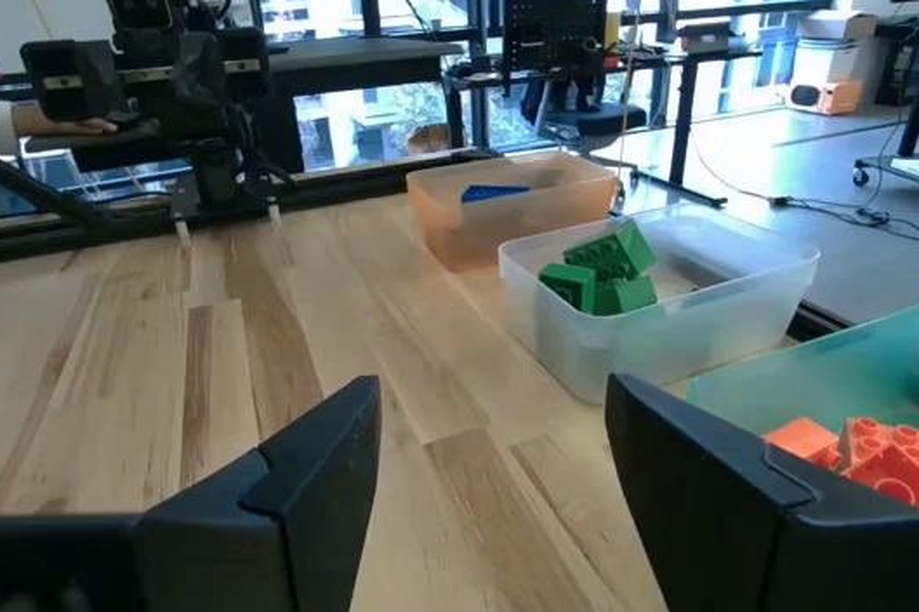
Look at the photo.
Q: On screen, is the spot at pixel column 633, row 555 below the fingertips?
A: Yes.
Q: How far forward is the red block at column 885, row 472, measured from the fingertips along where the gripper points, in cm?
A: About 11.3 cm, forward only.
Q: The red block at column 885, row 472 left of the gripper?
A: No
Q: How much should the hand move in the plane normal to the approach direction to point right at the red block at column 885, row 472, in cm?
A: It's 18.8 cm to the right and 10.5 cm down.
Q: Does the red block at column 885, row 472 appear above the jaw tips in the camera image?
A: No.
